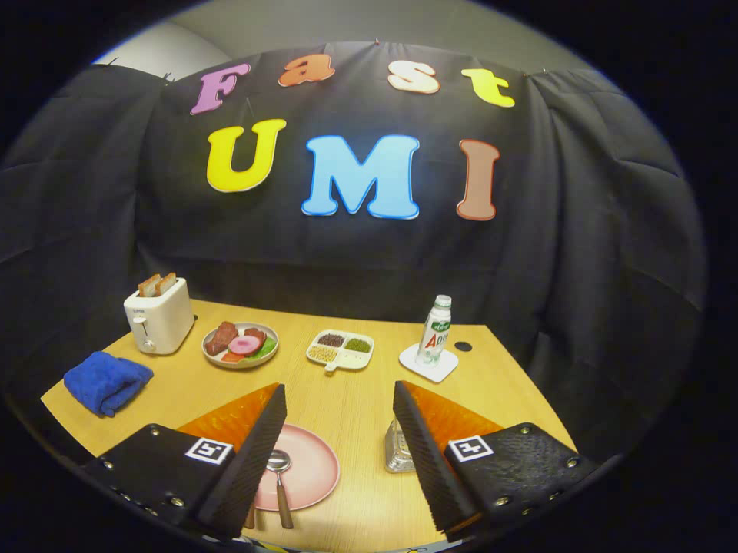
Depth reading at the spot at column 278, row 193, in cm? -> 67.9
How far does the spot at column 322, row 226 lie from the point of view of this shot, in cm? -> 71.3
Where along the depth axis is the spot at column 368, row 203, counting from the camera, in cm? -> 69.9
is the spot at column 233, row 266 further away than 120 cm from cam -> No
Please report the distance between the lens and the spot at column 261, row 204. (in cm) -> 68.5
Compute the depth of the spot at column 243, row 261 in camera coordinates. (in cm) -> 73.0
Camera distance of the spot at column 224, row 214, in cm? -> 68.5
